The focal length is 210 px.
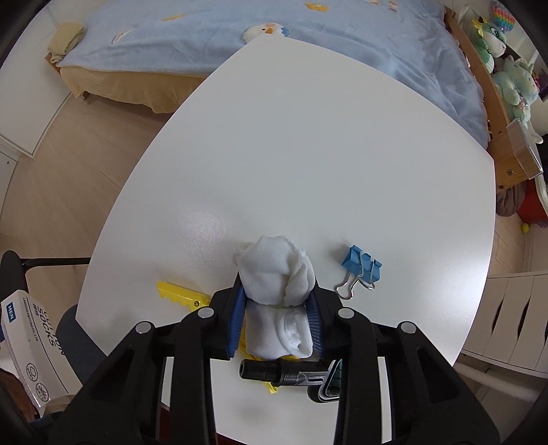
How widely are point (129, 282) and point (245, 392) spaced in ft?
0.389

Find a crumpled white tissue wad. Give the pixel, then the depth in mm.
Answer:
(277, 274), 97 mm

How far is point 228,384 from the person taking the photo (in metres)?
0.114

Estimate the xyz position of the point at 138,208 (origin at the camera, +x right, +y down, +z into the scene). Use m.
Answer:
(-0.106, -0.011, 0.141)

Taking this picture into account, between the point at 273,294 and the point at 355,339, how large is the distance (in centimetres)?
4.7

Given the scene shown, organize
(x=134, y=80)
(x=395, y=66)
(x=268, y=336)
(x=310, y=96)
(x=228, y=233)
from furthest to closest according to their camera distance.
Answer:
1. (x=134, y=80)
2. (x=395, y=66)
3. (x=310, y=96)
4. (x=228, y=233)
5. (x=268, y=336)

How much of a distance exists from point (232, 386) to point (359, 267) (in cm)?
12.2

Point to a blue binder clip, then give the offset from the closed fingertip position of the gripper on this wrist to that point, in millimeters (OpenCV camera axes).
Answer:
[361, 268], offset (53, -7, -8)

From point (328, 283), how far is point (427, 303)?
0.087m

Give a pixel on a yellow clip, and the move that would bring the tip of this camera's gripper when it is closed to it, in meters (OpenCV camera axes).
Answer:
(182, 294), offset (-0.058, 0.009, -0.012)

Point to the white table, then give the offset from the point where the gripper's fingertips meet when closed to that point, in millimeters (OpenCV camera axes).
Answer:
(307, 153), offset (23, -86, 17)

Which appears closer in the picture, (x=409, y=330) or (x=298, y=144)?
(x=409, y=330)

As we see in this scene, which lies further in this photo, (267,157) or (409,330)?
(267,157)

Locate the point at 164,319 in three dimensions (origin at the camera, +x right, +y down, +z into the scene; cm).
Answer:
(-7.8, 7.0, 12.4)

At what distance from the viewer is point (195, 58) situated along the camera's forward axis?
0.957 feet

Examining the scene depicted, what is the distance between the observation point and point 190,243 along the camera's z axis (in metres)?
0.135

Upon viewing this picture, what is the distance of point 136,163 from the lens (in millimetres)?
687

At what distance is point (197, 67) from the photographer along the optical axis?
299 millimetres

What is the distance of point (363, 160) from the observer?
5.71 inches

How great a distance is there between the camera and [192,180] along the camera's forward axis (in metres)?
0.144

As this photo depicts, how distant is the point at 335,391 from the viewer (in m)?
0.100
